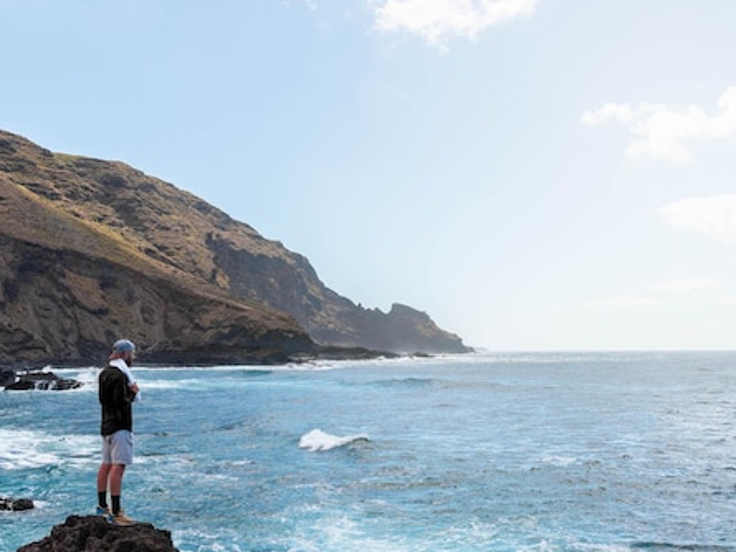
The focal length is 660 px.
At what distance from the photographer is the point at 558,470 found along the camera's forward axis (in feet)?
90.2

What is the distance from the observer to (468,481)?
982 inches

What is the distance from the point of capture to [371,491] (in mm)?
23390

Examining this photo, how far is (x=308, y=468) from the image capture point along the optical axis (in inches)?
1100

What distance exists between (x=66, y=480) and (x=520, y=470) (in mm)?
17605

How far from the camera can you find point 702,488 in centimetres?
2442

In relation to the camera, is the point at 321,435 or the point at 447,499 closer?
the point at 447,499

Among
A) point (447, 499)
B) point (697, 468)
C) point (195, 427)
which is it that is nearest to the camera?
point (447, 499)

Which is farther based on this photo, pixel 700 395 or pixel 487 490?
pixel 700 395

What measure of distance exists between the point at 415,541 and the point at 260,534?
419 centimetres

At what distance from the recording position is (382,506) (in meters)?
21.2

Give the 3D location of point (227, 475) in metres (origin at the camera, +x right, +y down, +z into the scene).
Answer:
(-5.49, 7.80, 25.86)

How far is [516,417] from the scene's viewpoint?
159 ft

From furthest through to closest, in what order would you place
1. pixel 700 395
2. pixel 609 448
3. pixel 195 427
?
pixel 700 395 → pixel 195 427 → pixel 609 448

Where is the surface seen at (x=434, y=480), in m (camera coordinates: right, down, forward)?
(2.55, 7.86, 25.29)

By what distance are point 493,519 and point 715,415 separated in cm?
3917

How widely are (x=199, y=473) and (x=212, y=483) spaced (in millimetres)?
2158

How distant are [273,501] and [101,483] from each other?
13089mm

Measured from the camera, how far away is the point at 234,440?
118 feet

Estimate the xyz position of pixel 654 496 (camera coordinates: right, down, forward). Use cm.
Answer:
(1004, 776, 2298)

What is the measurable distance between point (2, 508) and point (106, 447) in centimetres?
1319

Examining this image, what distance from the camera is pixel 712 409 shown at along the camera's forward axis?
56.3 metres

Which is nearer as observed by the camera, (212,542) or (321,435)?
(212,542)
